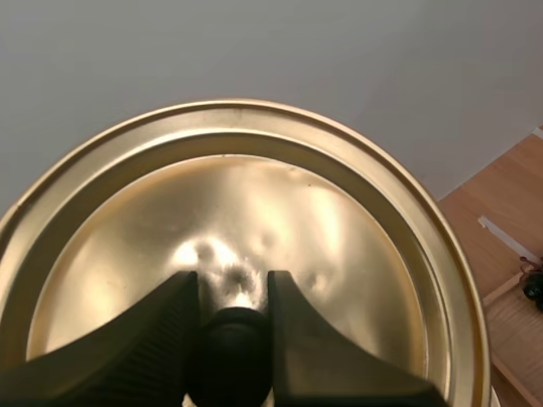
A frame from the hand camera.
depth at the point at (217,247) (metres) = 0.138
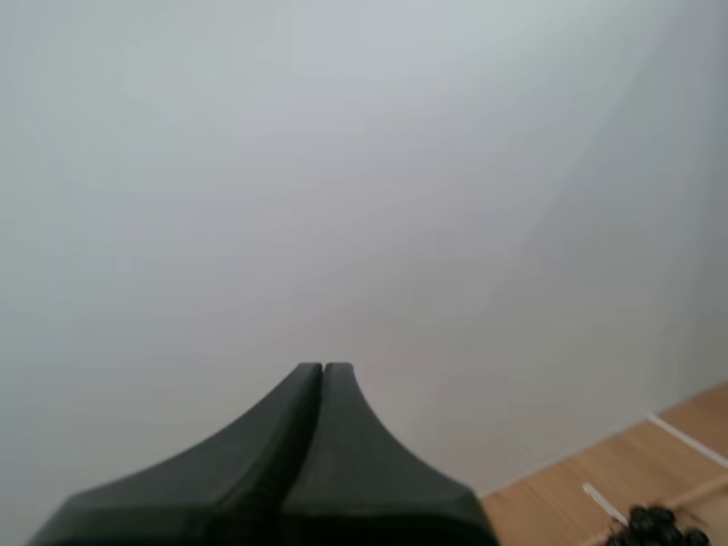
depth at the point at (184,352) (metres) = 0.508
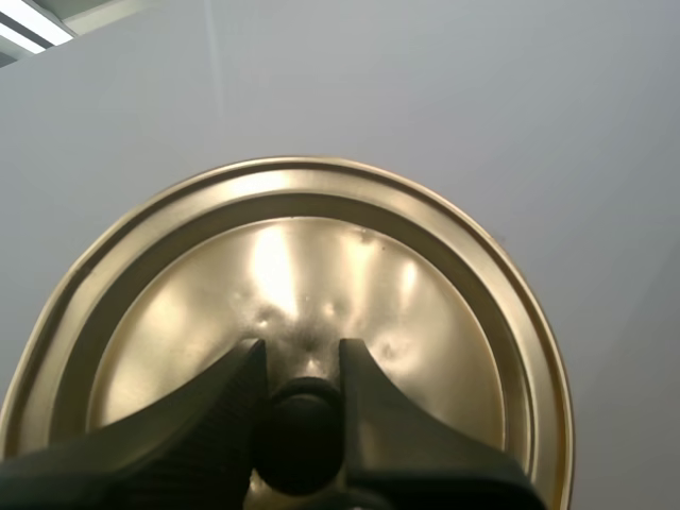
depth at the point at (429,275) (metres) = 0.145
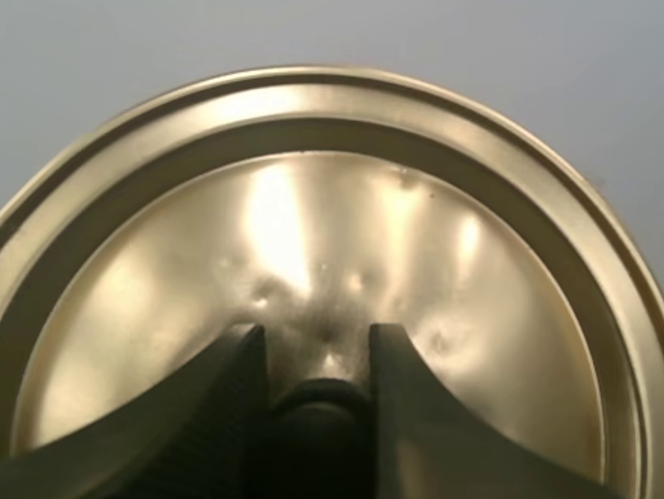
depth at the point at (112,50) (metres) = 0.335
